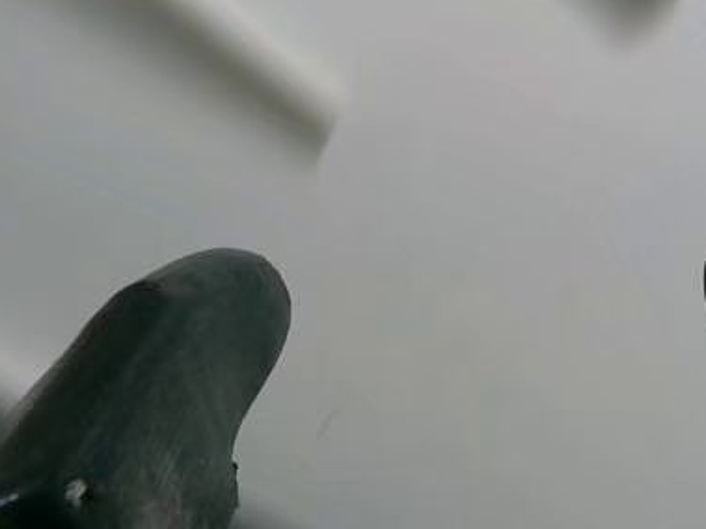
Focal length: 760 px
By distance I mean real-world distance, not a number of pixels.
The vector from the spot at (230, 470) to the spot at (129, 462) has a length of 2 centimeters.
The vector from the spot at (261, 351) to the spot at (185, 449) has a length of 2 centimeters.
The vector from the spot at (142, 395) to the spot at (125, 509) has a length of 1 centimeter.
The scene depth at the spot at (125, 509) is 7 centimeters.
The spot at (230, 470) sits 9 centimeters from the camera.
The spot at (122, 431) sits 7 centimeters from the camera.
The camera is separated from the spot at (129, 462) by 7 centimeters.
